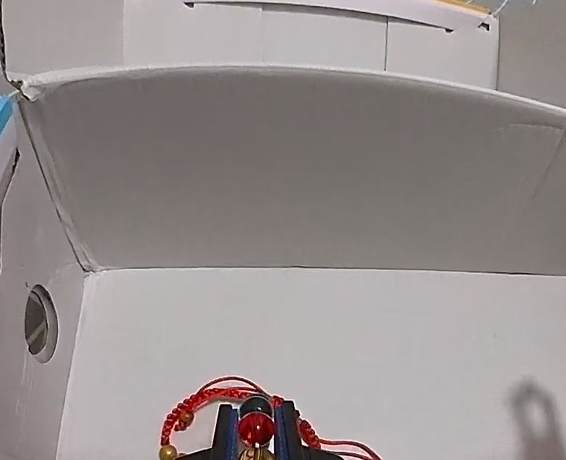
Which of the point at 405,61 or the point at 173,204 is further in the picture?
the point at 405,61

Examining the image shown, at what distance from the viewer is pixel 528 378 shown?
0.218 metres

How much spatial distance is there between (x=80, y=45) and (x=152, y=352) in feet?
0.580

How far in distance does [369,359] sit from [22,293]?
0.533 feet

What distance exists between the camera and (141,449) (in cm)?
17.7

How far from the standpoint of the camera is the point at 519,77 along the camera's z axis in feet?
1.187

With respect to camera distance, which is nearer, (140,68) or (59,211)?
(140,68)

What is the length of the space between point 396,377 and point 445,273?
7.8 centimetres

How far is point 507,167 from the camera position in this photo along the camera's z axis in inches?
7.92

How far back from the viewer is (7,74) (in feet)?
0.482

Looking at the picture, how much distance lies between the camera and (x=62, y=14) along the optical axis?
201 millimetres

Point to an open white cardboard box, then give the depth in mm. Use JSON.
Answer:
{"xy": [295, 181], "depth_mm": 204}

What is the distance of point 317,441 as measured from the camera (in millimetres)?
187

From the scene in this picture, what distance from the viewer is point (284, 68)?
0.163 metres

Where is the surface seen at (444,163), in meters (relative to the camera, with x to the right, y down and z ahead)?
(0.073, -0.032, 0.199)

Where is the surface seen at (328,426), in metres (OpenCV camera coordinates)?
(0.022, 0.088, 0.193)

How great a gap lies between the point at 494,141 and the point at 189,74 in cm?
13.2

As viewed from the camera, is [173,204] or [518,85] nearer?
[173,204]

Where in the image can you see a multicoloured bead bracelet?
(255, 429)
